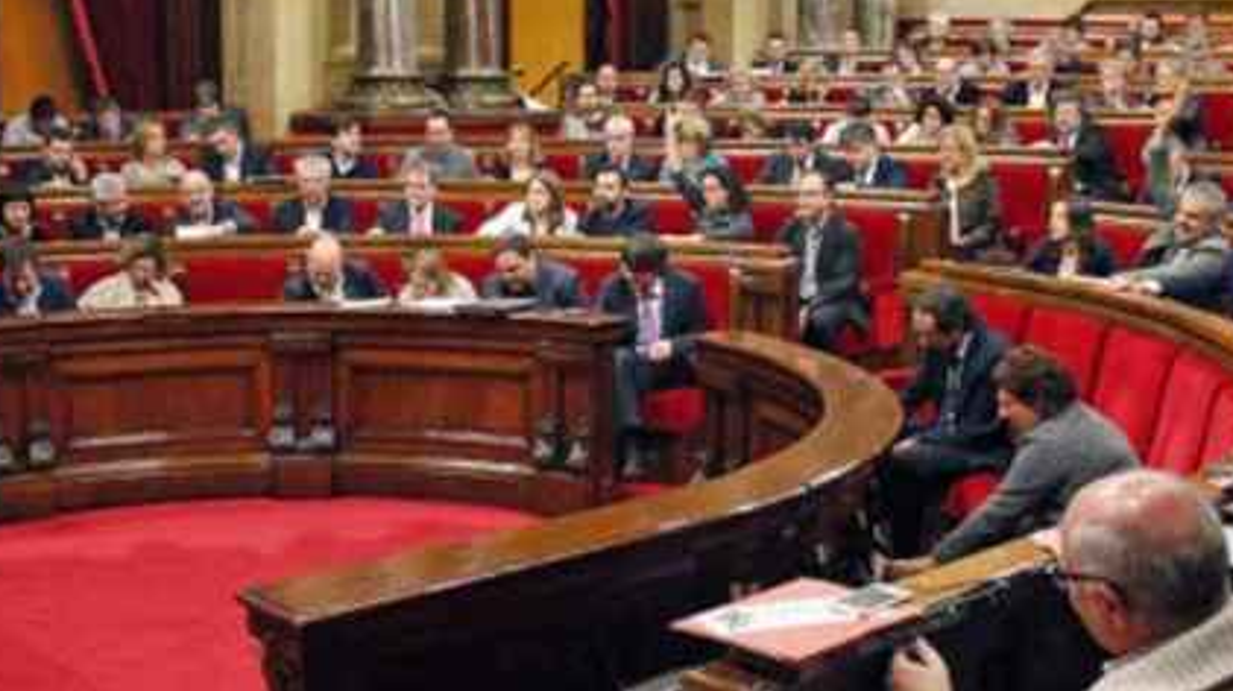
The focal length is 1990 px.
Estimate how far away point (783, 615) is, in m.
2.750
